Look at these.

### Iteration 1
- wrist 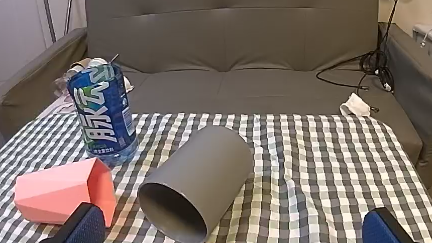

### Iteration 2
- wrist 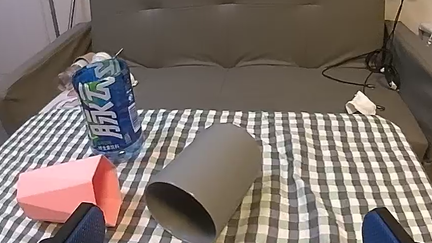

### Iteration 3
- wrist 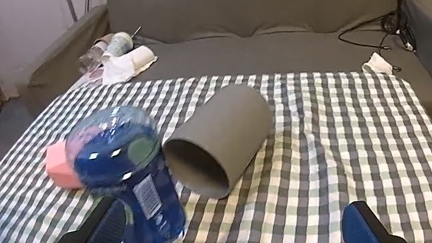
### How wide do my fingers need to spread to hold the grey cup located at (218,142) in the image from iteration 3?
Approximately 6.8 centimeters.

